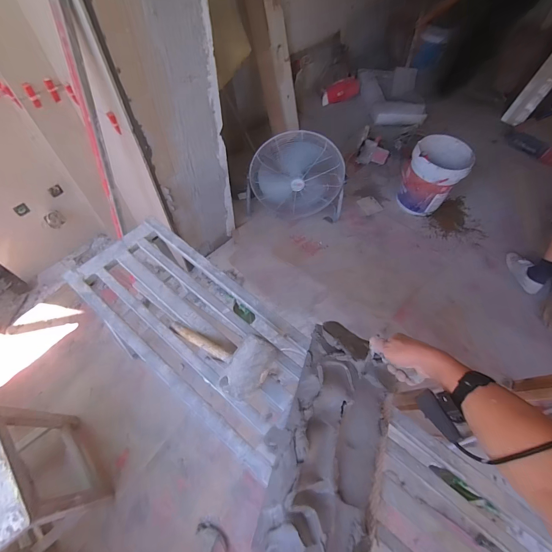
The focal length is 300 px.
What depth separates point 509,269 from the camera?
148.9 cm

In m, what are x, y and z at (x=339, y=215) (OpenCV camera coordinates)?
(0.341, -0.327, 1.597)

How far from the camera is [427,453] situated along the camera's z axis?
59.7 cm

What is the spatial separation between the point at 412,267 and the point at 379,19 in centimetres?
175.0

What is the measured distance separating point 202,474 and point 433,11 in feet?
8.543

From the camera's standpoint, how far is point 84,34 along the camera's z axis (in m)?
0.669

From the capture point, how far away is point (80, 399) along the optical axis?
114.5cm

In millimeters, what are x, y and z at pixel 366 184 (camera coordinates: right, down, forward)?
(549, -554, 1795)

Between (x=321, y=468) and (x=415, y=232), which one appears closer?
(x=321, y=468)

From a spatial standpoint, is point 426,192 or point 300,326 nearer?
point 300,326

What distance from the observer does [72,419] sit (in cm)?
109.4

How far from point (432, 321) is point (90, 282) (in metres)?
1.393

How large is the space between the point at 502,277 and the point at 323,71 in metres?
1.688

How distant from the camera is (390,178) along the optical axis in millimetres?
1760

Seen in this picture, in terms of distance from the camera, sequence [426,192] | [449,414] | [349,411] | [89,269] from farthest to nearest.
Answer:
1. [426,192]
2. [89,269]
3. [349,411]
4. [449,414]

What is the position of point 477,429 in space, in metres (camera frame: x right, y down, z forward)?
(0.258, 0.197, 0.380)

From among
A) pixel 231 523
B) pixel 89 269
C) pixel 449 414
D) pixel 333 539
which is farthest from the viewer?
pixel 231 523

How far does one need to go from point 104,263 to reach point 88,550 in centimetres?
88.8

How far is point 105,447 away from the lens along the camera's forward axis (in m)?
1.075

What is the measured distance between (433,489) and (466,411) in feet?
0.935

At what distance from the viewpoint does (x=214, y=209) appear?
135.3cm

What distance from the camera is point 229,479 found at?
42.25 inches

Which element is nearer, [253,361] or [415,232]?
[253,361]
